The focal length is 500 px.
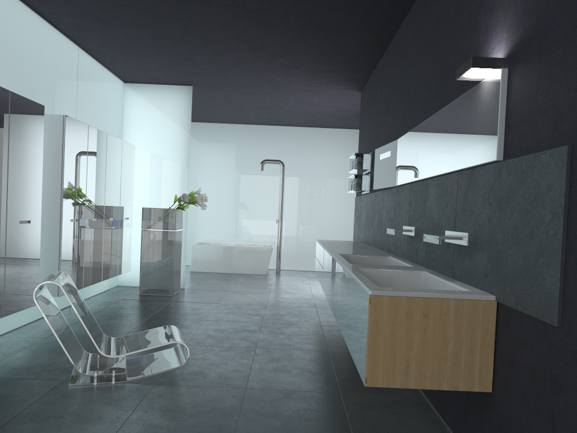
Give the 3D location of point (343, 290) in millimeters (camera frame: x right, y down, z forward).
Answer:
(458, 522, 4165)

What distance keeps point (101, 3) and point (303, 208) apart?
8139 millimetres

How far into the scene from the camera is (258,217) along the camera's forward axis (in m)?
13.1

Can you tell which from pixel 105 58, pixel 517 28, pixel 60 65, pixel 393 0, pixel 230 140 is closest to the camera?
pixel 517 28

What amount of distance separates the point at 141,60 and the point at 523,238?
6863 mm

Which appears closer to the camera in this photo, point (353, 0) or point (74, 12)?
point (353, 0)

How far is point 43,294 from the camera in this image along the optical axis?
14.3 ft

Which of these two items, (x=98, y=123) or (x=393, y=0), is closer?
(x=393, y=0)

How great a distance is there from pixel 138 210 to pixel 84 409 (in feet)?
19.7

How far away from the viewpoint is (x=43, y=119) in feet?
18.1

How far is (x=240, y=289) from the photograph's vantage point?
31.5ft

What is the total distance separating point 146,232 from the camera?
8513 millimetres

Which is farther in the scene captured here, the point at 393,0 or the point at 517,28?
the point at 393,0

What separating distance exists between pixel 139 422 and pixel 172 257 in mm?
5191

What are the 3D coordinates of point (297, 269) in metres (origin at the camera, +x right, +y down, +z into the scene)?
(0.25, 1.12, 13.17)

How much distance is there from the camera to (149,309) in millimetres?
7341

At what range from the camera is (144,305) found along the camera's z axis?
25.0 feet

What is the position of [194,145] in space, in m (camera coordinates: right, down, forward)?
(-2.46, -2.15, 13.08)

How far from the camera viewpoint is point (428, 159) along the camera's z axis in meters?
4.33

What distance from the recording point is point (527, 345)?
251 centimetres

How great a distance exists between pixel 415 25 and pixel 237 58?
3149 millimetres

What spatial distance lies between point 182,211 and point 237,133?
182 inches

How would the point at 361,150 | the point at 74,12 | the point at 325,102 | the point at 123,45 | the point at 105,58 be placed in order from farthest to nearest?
the point at 325,102 > the point at 361,150 > the point at 105,58 > the point at 123,45 > the point at 74,12
